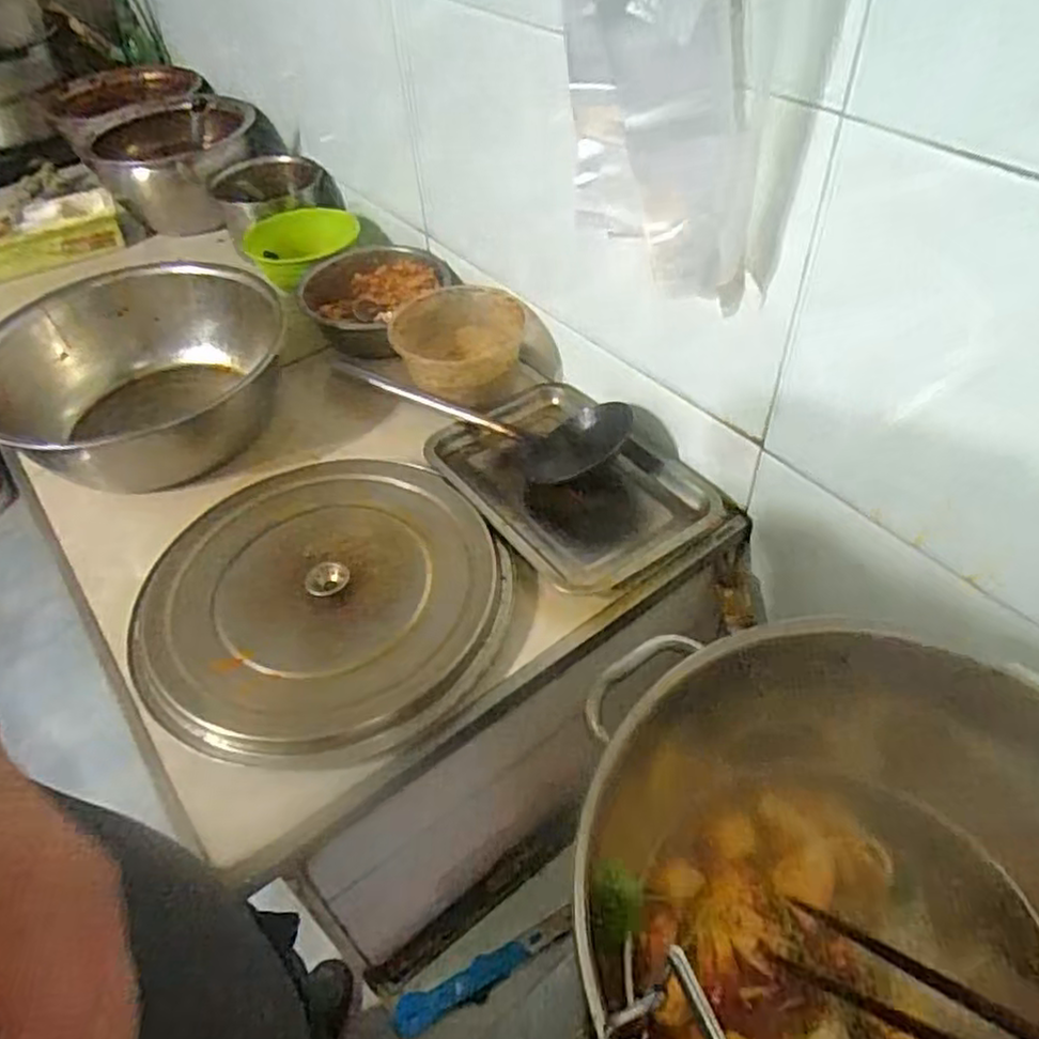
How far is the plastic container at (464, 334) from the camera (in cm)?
92.9
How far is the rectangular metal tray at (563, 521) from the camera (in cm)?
82.3
